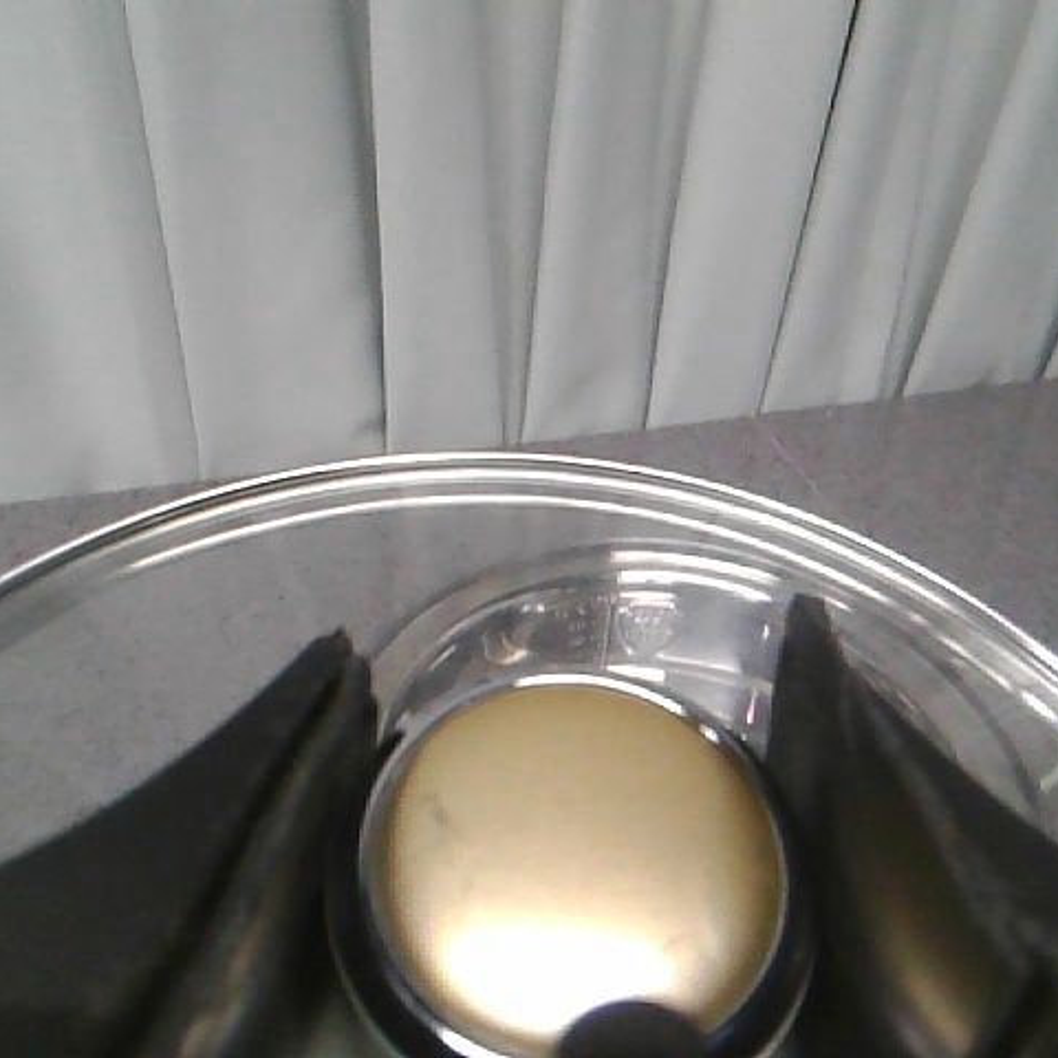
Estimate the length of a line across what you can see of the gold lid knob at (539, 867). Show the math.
Physical span ≈ 3.7 cm
Opposite edges: (369, 894), (776, 831)
Span in pixels = √((776 − 369)² + (894 − 831)²) = 412 px
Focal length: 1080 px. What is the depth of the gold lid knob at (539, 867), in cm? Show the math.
Depth = focal length × physical span ÷ span in pixels = 1080 × 3.7 ÷ 412 = 9.7 cm
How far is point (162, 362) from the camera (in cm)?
63.2
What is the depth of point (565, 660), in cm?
21.1
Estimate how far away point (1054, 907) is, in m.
0.07
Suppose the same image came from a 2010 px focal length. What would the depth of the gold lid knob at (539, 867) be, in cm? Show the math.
Depth = focal length × physical span ÷ span in pixels = 2010 × 3.7 ÷ 412 = 18.1 cm
